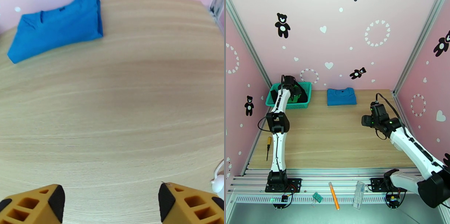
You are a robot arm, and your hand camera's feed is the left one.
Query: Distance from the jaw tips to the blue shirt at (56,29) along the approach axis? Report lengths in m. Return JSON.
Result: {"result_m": 0.315}
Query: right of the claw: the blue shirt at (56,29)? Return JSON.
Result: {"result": false}
